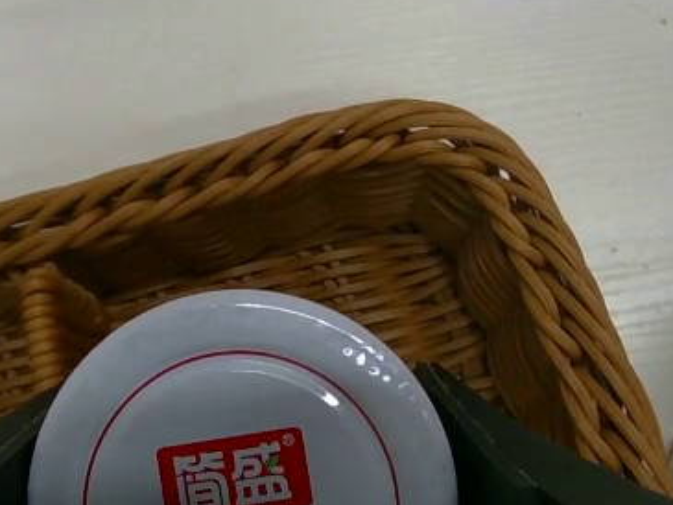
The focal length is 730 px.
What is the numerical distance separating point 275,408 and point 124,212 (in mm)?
91

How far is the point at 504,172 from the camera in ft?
0.58

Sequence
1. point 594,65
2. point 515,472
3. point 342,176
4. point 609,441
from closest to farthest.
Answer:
point 515,472 → point 609,441 → point 342,176 → point 594,65

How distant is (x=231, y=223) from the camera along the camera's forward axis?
191 mm

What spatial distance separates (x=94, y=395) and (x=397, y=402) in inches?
1.67

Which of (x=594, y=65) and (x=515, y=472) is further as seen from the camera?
(x=594, y=65)

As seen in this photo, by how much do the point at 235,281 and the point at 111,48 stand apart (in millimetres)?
99

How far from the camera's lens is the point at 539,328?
166 mm

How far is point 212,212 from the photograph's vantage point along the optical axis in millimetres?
181

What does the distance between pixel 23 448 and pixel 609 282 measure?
0.18 m

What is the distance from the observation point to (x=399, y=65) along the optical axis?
249 millimetres

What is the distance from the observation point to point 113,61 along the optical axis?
252mm

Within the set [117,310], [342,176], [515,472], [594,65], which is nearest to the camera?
[515,472]

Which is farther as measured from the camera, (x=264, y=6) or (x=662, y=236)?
(x=264, y=6)

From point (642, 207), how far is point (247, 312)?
0.561ft

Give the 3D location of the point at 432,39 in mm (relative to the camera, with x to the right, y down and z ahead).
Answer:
(32, -72, 251)

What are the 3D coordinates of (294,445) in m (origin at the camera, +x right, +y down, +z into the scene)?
(-0.006, 0.026, 0.098)

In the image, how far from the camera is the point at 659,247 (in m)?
0.23

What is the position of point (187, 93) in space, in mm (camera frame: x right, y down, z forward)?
(-51, -54, 248)

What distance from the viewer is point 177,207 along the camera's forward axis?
176mm

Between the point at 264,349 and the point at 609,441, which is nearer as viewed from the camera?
the point at 264,349

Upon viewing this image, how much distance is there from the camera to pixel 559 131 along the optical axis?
241 mm

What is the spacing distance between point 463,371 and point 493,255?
0.05 meters
